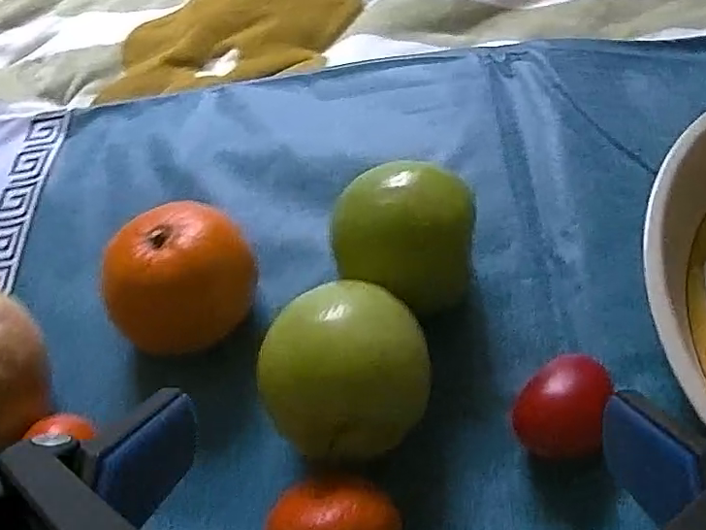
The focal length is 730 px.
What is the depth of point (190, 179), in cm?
31.5
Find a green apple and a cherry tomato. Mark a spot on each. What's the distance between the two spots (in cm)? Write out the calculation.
Green apple: pixel (344, 356), depth ≈ 20.3 cm
Cherry tomato: pixel (560, 409), depth ≈ 20.6 cm
Difference in the image plane ≈ 6.5 cm
Depth difference = 20.6 − 20.3 = 0.3 cm
Distance = √(difference in the image plane² + depth difference²) = √(6.5² + 0.3²) = 6.5 cm
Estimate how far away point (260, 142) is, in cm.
32.4
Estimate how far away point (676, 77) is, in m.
0.320
